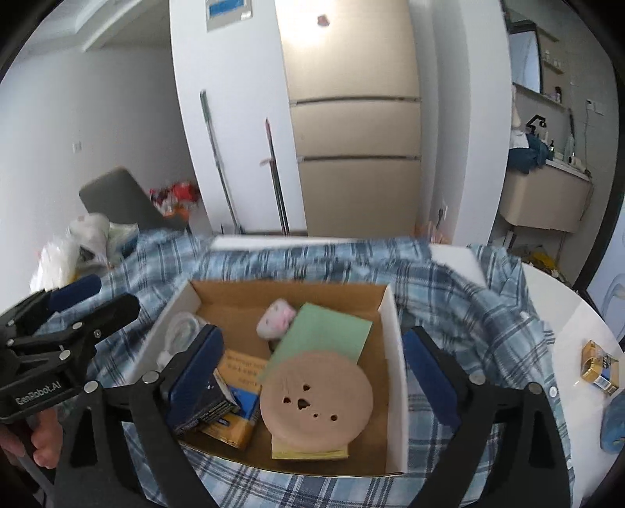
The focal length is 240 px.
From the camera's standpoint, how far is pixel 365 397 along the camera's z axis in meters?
0.147

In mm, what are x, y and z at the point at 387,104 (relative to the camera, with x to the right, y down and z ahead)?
(290, -592, 739)

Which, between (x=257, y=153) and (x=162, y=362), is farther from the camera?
(x=257, y=153)

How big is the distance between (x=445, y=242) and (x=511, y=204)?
47.1 cm

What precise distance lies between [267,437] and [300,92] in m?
1.006

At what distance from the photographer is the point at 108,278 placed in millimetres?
299

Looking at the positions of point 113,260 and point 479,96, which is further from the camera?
point 479,96

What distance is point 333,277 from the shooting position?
304 millimetres

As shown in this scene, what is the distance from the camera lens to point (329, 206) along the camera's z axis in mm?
1057

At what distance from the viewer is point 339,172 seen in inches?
37.55

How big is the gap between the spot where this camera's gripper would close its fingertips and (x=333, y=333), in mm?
86

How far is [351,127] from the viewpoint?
82.6cm

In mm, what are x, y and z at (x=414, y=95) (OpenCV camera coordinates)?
(391, -629, 689)

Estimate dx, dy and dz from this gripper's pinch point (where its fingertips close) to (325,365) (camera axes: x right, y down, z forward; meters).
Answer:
(0.010, 0.042, 0.038)

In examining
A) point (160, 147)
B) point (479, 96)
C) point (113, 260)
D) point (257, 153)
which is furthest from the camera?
point (160, 147)

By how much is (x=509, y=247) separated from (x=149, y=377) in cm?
210.3

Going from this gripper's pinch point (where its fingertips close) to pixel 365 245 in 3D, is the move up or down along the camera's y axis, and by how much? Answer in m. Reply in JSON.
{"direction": "up", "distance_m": 0.060}

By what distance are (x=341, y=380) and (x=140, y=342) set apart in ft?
0.860

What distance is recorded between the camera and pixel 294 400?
0.149 meters

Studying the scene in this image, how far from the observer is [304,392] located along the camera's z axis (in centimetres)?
15.4

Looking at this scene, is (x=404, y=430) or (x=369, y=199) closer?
(x=404, y=430)

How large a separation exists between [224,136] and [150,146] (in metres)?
1.750

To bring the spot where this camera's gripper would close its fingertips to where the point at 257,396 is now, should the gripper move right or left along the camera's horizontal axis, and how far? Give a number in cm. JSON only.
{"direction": "left", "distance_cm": 4.6}

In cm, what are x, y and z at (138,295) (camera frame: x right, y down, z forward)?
(-25.9, 5.2, 29.0)

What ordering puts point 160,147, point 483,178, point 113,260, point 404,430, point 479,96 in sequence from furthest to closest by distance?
point 160,147 → point 483,178 → point 479,96 → point 113,260 → point 404,430

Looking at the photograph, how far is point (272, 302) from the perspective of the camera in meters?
0.270

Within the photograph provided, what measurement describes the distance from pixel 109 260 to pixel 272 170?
0.976 metres
